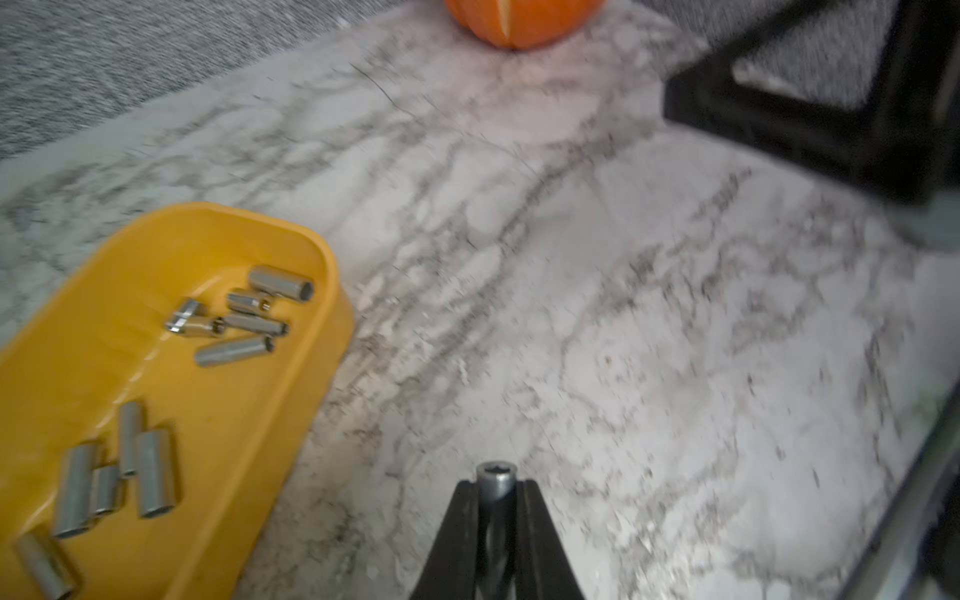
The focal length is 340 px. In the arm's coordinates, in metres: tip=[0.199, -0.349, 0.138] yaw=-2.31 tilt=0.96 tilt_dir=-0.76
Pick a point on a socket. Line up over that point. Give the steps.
Socket: at (496, 476)
Going straight down, the gripper lands at: (484, 494)
Gap right in the image ≈ 0.001 m
Gap up in the image ≈ 0.003 m
Image right, in the arm's axes = (cos(yaw), sin(yaw)) = (cos(-2.31), sin(-2.31)) = (-0.674, -0.739)
Image up, in the arm's axes = (-sin(yaw), cos(yaw)) = (0.739, -0.674)
Move = gap right · image right + gap up · image up = 0.001 · (-0.674, -0.739) + 0.003 · (0.739, -0.674) = (0.002, -0.003) m
New position = tip + move = (0.199, -0.349) + (0.002, -0.003) = (0.201, -0.352) m
Distance to move = √(0.002² + (-0.003)²) = 0.004 m
Lined up to begin with (within 0.02 m)? 0.004 < 0.02, so yes
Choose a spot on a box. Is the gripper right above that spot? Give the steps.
Box: at (181, 250)
Going straight down, the gripper lands at: (484, 494)
Gap right in the image ≈ -0.220 m
Gap up in the image ≈ 0.146 m
Image right, in the arm's axes = (cos(yaw), sin(yaw)) = (cos(-2.31), sin(-2.31)) = (-0.674, -0.739)
Image up, in the arm's axes = (-sin(yaw), cos(yaw)) = (0.739, -0.674)
Move = gap right · image right + gap up · image up = -0.220 · (-0.674, -0.739) + 0.146 · (0.739, -0.674) = (0.256, 0.064) m
New position = tip + move = (0.199, -0.349) + (0.256, 0.064) = (0.455, -0.285) m
Distance to move = √(0.256² + 0.064²) = 0.264 m
Lined up (within 0.02 m)? 0.264 ≥ 0.02, so no
